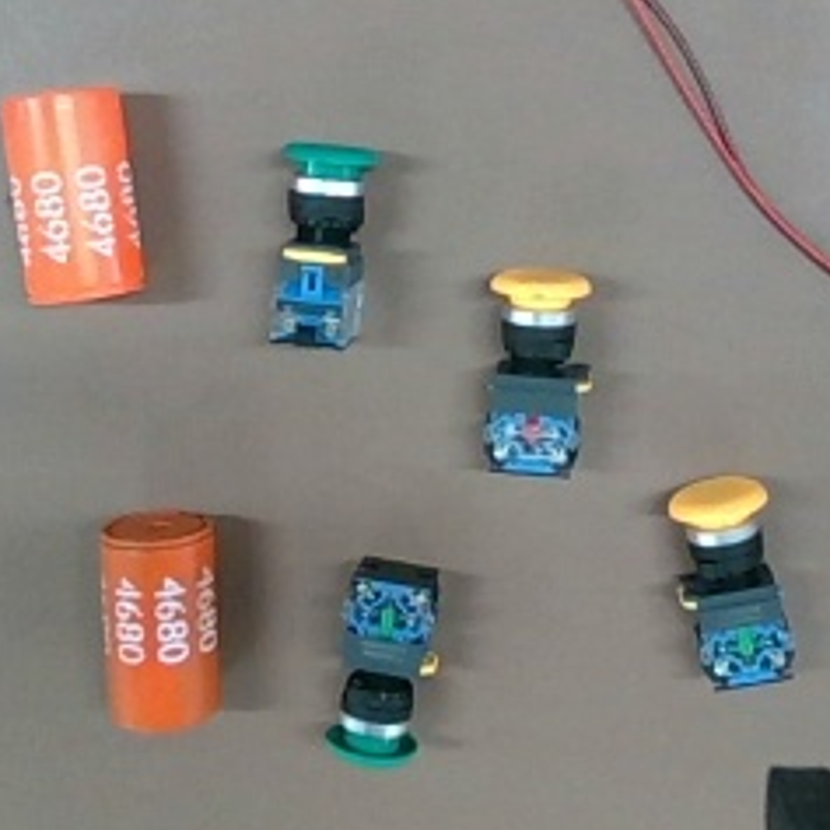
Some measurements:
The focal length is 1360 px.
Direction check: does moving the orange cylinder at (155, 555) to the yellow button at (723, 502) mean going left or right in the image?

right

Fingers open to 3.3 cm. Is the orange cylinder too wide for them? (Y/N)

Y

